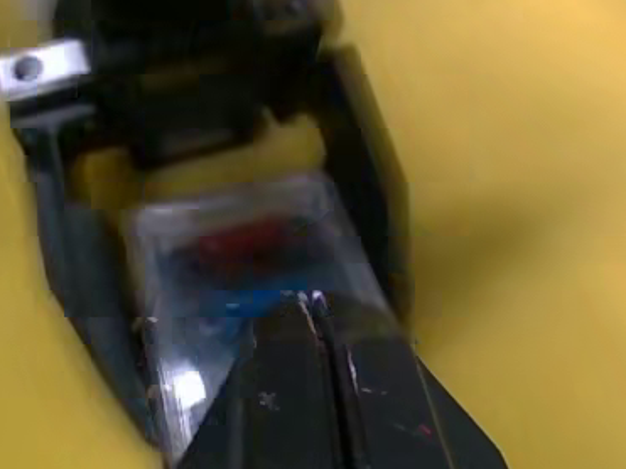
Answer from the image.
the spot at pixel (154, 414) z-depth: 5.0 inches.
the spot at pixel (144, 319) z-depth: 4.8 inches.
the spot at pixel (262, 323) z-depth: 3.2 inches.
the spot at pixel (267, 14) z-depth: 6.0 inches.
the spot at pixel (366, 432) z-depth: 2.5 inches.
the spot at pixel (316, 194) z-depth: 5.3 inches.
